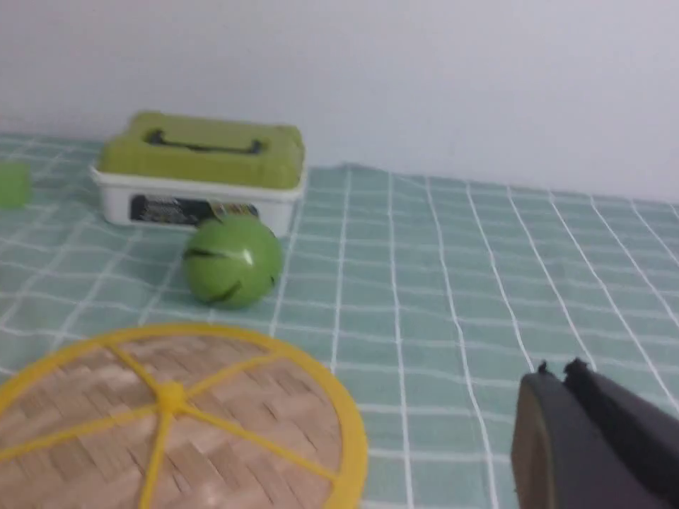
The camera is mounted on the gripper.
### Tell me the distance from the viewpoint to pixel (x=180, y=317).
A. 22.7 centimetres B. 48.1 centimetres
B

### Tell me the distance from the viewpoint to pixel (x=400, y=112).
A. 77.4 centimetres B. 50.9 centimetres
A

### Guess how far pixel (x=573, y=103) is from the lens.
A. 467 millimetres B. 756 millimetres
B

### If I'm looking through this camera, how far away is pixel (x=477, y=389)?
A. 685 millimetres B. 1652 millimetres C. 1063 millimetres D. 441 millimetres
D

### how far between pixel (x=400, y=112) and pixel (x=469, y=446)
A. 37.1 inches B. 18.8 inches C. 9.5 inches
B

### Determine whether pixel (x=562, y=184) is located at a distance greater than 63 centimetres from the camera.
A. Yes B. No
A

